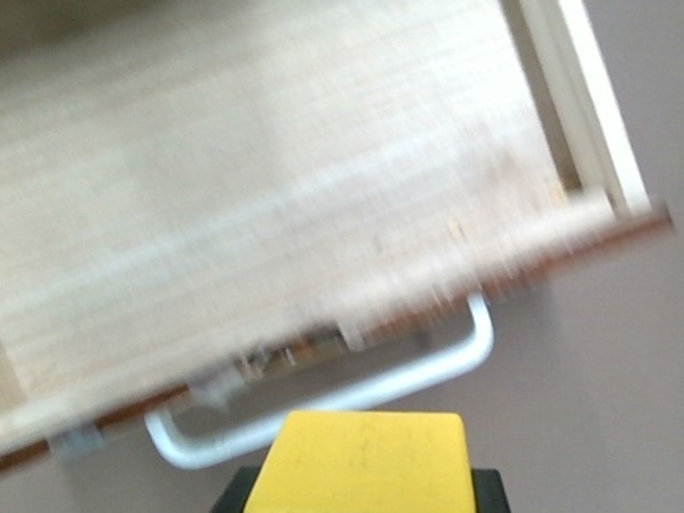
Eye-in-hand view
What depth does the camera see the spot at pixel (660,446) at? Roughly 0.406 m from the viewpoint.
the depth at the spot at pixel (309,172)? Depth: 0.313 m.
What is the distance between the camera and the spot at pixel (521,20)? 0.299 m, roughly.
Estimate the true distance between the spot at pixel (521,20) and the spot at pixel (309,172). Roughly 0.128 m.
How much distance separates the camera from the spot at pixel (64,60)? 0.320 m or so.
Work out how far the spot at pixel (53,294) is from the spot at pixel (660,446). Just about 0.391 m.
Any idea how far the spot at pixel (410,382) is from the spot at pixel (64,60)? I get 0.229 m.
What distance separates the spot at pixel (77,109) from the camera? Maybe 0.321 m.
